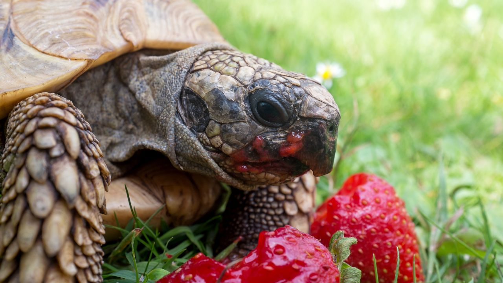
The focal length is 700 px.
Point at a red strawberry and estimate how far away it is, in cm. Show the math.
Position in the image: (371, 227)
Edge pixels: (339, 191), (417, 281)
Span in pixels = √((417 - 339)² + (281 - 191)²) = 119 px
Physical span ≈ 2.8 cm
Distance from the camera = focal length × physical span / span in pixels = 700 × 2.8 / 119 = 16.5 cm
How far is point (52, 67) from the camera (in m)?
0.155
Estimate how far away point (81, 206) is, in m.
0.133
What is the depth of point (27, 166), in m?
0.132
